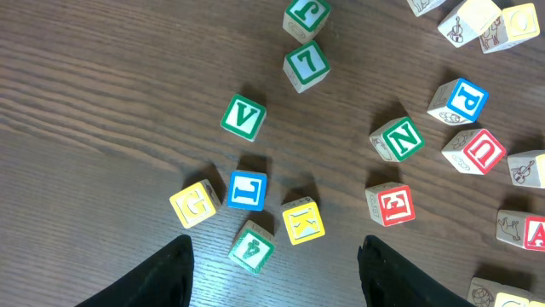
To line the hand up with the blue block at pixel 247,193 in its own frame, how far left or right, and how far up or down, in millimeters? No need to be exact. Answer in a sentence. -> The in-plane displacement from the gripper axis to the blue block at pixel 247,193 amounts to 22 millimetres to the left and 59 millimetres down.
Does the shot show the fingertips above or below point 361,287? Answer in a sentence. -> The fingertips appear above point 361,287 in the shot.
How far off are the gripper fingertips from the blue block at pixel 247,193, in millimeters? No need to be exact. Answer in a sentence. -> It measures 139 millimetres.
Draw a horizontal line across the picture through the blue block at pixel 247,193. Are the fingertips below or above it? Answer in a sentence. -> In the picture, the fingertips are below the blue block at pixel 247,193.
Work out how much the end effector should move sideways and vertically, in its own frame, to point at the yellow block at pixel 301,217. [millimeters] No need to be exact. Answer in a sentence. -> Shift 24 millimetres to the right and 78 millimetres down.
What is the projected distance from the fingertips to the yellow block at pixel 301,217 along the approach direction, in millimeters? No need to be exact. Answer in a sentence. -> That'd be 116 millimetres.
